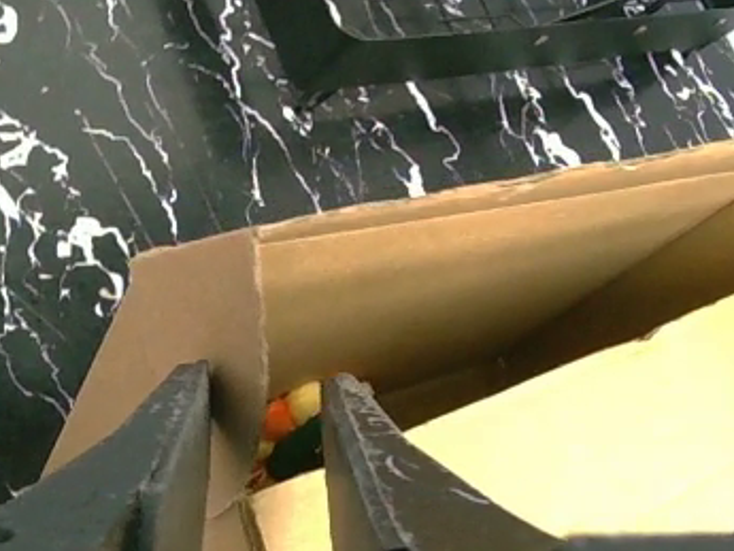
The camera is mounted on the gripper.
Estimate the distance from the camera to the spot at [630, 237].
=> 0.299 m
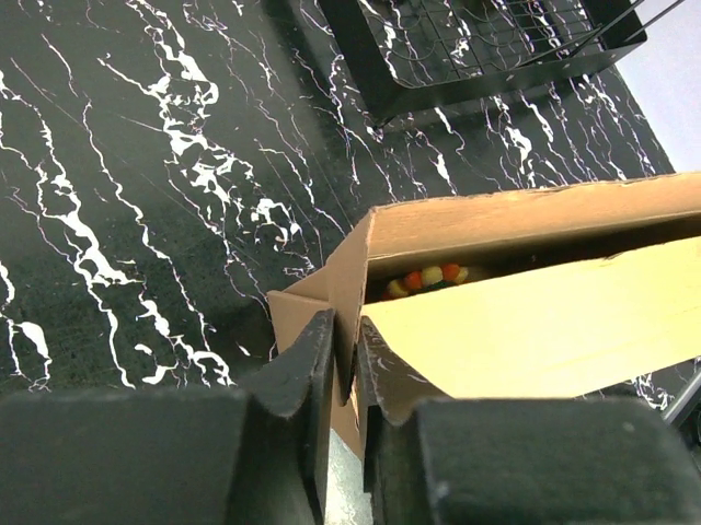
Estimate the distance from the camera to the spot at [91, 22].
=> 0.334 m
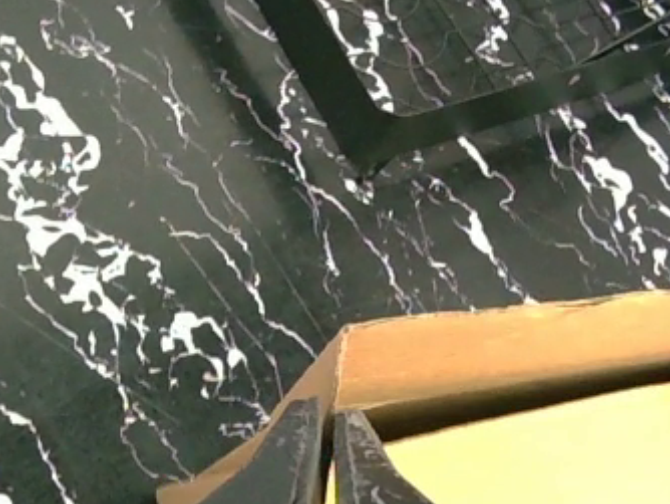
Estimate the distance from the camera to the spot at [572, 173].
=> 0.532 m
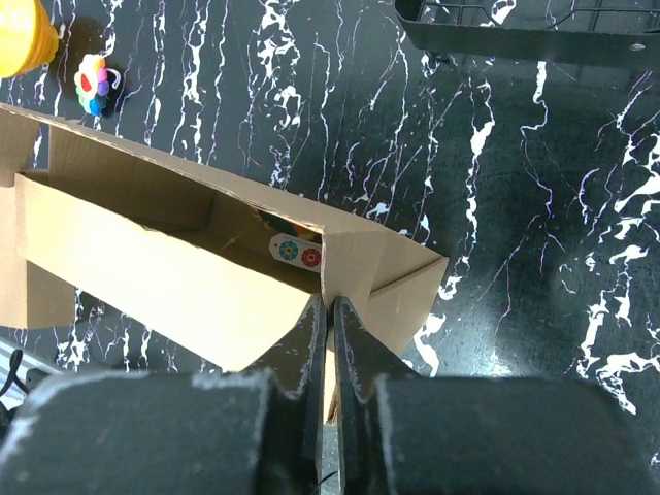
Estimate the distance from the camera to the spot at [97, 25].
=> 0.520 m
